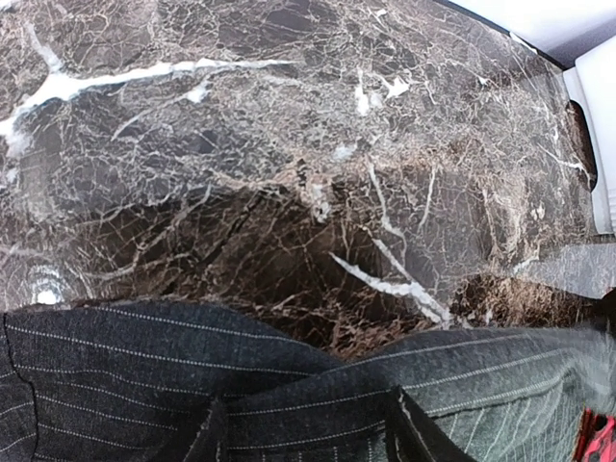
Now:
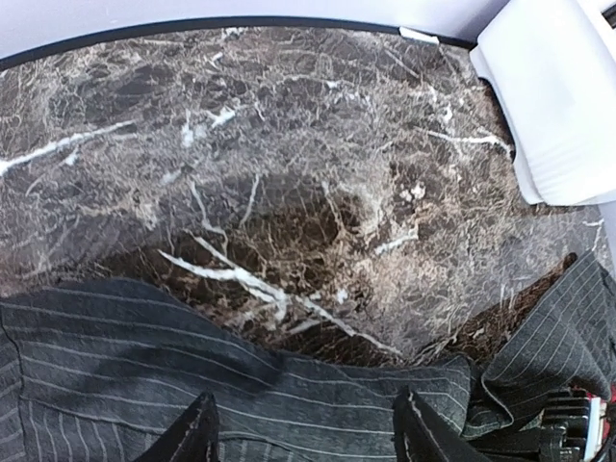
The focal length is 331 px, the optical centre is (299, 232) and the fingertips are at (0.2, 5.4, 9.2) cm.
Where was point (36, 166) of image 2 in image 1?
[133, 95]
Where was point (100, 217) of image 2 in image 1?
[246, 192]
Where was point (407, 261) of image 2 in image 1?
[531, 282]
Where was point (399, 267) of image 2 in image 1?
[526, 288]
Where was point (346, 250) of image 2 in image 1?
[495, 267]
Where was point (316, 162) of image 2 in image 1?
[478, 165]
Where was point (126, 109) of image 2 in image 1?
[281, 43]
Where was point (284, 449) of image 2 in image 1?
out of view
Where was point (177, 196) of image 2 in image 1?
[354, 180]
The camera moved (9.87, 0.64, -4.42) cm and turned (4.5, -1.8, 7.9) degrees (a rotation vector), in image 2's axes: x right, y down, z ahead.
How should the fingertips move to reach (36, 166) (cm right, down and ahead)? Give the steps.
In image 1: (133, 95)
Lens distortion: too large to triangulate
Depth by eye ≈ 15.8 cm
Right of the camera ≈ -16.5 cm
Down from the camera ≈ -4.1 cm
From the fingertips = (right, down, depth) - fingertips = (-16.5, -4.1, 15.8) - (0.2, 5.4, 9.2) = (-16.7, -9.5, 6.6) cm
Would closing now pinch that exact spot? no
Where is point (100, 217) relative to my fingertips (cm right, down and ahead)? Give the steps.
In image 1: (246, 192)
Lens distortion: too large to triangulate
Depth by eye ≈ 16.8 cm
Right of the camera ≈ -11.6 cm
Down from the camera ≈ -0.9 cm
From the fingertips = (right, down, depth) - fingertips = (-11.6, -0.9, 16.8) - (0.2, 5.4, 9.2) = (-11.8, -6.3, 7.6) cm
Would closing now pinch that exact spot? no
